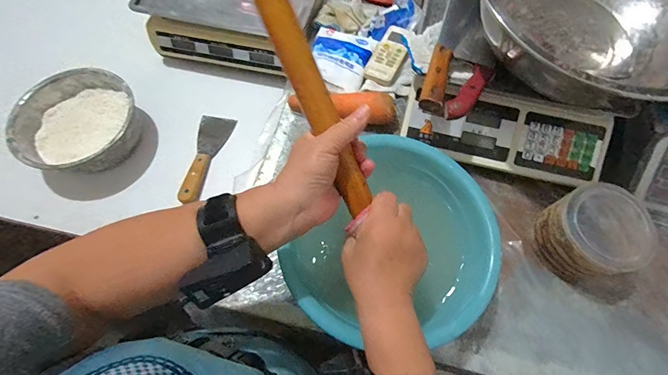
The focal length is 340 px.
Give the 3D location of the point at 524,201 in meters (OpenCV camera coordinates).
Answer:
(0.312, 0.023, 0.538)

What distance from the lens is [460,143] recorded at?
0.538 m

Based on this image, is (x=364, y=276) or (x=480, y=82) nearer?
(x=364, y=276)

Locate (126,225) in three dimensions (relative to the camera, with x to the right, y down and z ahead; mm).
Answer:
(-185, 35, 310)

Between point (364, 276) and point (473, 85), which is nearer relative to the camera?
point (364, 276)

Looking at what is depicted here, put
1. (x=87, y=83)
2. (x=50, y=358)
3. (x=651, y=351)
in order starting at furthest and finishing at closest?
(x=87, y=83)
(x=651, y=351)
(x=50, y=358)

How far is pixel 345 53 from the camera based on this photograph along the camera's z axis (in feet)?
2.062

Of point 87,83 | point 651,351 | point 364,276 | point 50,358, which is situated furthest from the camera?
point 87,83

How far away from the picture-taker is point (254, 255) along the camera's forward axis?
0.267 metres

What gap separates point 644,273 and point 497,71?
1.245 feet

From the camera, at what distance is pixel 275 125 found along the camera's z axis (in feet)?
2.009

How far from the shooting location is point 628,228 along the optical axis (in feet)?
1.414

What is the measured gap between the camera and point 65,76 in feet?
2.132

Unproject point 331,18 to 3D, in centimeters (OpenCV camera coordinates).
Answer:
(-0.4, -33.6, 67.8)

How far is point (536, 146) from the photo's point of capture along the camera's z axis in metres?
0.524

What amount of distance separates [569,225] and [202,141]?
0.629m

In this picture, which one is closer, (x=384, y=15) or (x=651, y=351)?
(x=651, y=351)

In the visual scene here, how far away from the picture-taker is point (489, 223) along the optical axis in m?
0.431

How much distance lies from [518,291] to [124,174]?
71.3cm

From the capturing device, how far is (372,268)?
12.88 inches

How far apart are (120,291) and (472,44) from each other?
613 millimetres

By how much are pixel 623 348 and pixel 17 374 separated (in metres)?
0.668

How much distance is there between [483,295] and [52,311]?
1.338 ft
